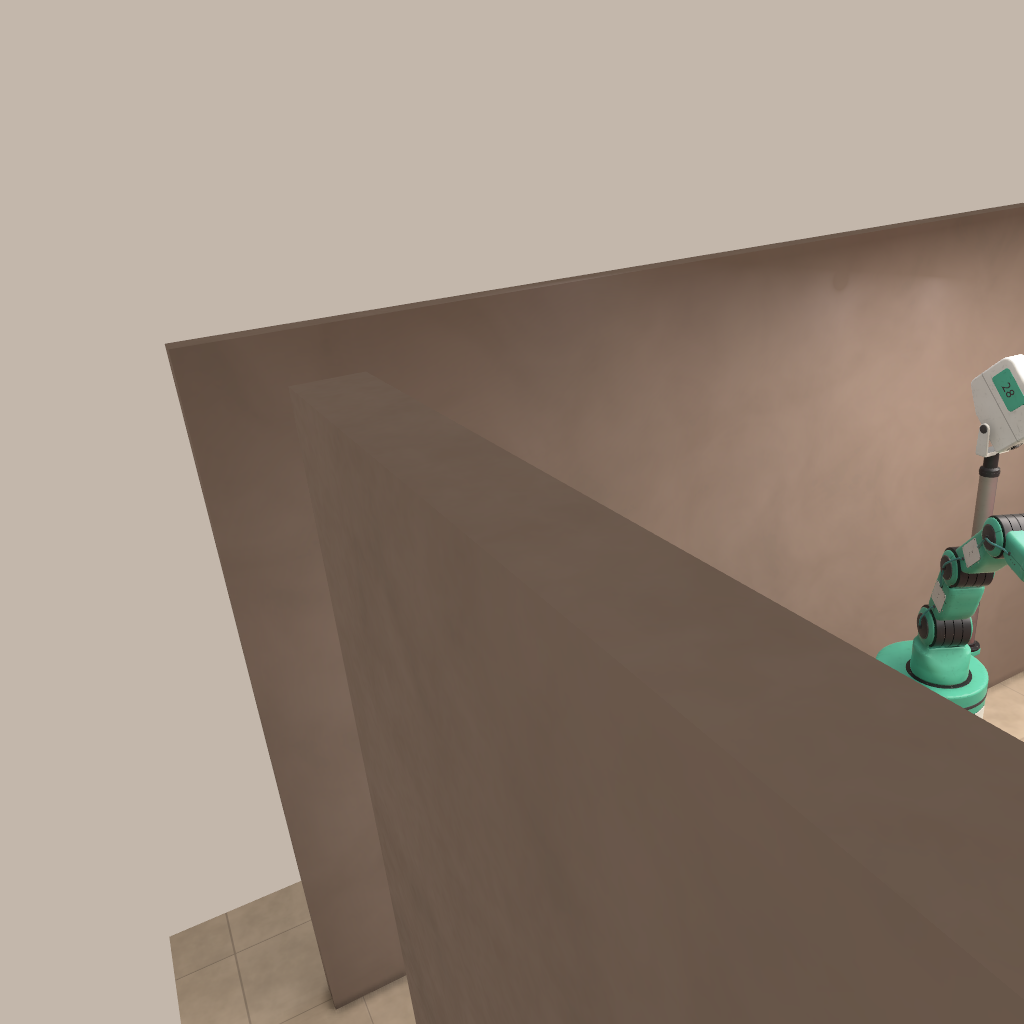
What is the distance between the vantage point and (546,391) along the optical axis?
8.318 feet

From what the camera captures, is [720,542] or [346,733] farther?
[720,542]

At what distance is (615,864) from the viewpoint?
71.1 cm

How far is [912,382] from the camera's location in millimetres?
3264

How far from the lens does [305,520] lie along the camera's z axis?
2318 mm

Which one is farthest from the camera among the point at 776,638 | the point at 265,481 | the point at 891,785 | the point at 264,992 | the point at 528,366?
the point at 264,992

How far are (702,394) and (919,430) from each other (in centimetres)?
115.8

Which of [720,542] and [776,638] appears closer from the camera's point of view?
[776,638]

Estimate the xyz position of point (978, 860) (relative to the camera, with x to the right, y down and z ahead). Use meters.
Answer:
(0.235, 0.175, 0.418)

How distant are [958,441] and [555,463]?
1.96 meters

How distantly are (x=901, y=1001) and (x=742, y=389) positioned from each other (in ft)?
8.61

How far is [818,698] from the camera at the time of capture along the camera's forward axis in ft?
1.80

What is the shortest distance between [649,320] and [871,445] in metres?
1.23

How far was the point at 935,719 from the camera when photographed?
0.52 metres

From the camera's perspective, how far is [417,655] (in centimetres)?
116.0

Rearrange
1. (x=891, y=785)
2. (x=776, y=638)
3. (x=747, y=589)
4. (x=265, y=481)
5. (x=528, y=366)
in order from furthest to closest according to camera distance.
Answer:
(x=528, y=366), (x=265, y=481), (x=747, y=589), (x=776, y=638), (x=891, y=785)

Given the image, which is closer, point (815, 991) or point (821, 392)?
point (815, 991)

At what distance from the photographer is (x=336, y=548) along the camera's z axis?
150.9cm

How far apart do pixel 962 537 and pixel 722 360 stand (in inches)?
68.06

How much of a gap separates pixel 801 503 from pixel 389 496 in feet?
8.10

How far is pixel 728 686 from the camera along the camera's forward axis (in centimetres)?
57.0

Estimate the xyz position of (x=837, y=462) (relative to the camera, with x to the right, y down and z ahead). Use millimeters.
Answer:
(1260, -192, 3214)

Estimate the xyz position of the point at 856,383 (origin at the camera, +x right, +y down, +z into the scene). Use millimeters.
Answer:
(1297, -484, 3126)
